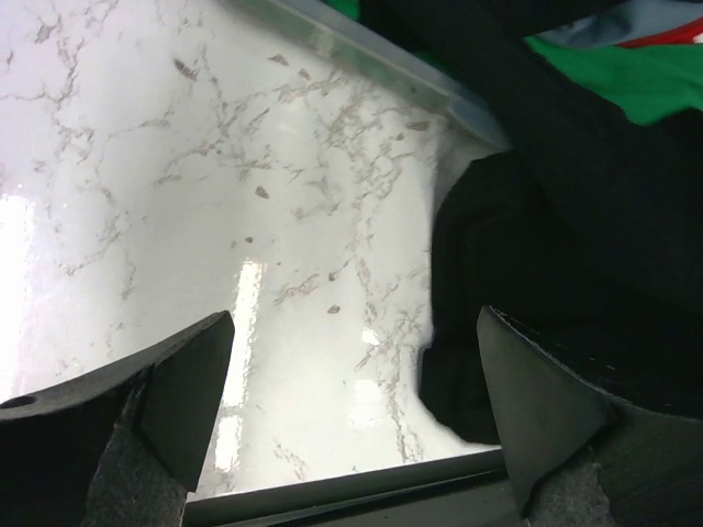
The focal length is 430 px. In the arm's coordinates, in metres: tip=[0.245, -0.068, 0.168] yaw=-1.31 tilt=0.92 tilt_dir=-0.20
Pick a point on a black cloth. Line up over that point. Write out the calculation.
Black cloth: pixel (569, 253)
Spot straight below the gripper: (230, 274)
Offset right in the picture ~ 0.220 m
Offset up in the picture ~ 0.013 m
Picture right, in the arm's axes = (cos(yaw), sin(yaw)) = (cos(-1.31), sin(-1.31)) = (0.258, -0.966)
Picture up, in the arm's axes = (-sin(yaw), cos(yaw)) = (0.966, 0.258)
Move = offset right * picture right + offset up * picture up = 0.220 * (0.258, -0.966) + 0.013 * (0.966, 0.258) = (0.069, -0.209) m
Goal = tip + move = (0.245, -0.068) + (0.069, -0.209) = (0.314, -0.277) m
Length of the move = sqrt(0.069**2 + (-0.209)**2) = 0.220 m
Lined up before moving (within 0.02 m)? 0.220 >= 0.02, so no
